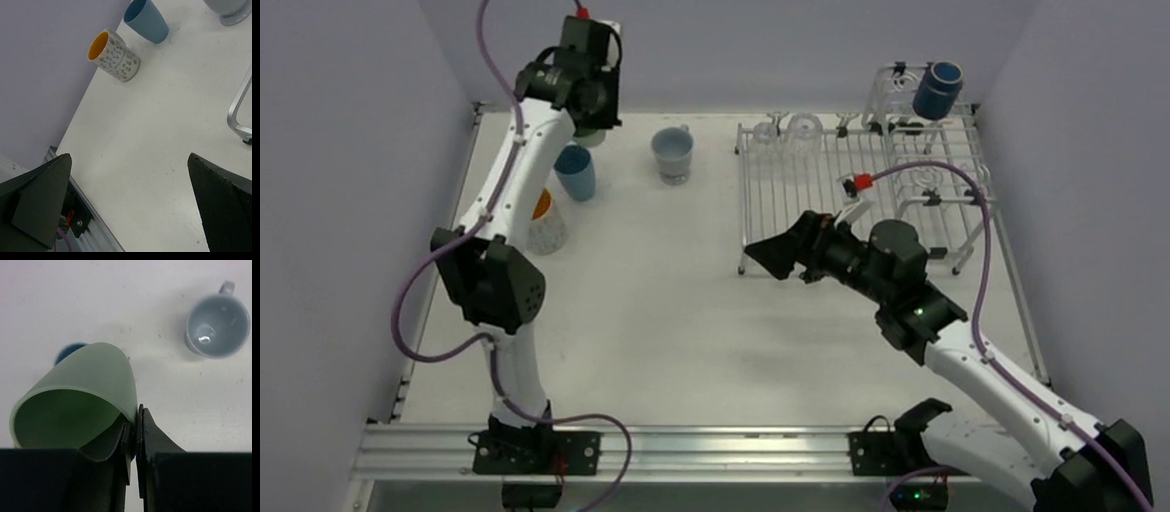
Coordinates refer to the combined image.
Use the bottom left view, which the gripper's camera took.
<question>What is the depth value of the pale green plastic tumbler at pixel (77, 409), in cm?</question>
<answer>18.1 cm</answer>
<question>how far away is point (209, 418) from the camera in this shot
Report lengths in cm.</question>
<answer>36.9 cm</answer>
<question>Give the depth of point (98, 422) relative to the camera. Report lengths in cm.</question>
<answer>17.9 cm</answer>
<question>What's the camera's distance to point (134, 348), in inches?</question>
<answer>14.9 in</answer>
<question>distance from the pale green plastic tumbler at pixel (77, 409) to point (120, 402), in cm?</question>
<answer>7.4 cm</answer>
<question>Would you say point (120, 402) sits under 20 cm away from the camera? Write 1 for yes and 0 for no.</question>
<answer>1</answer>
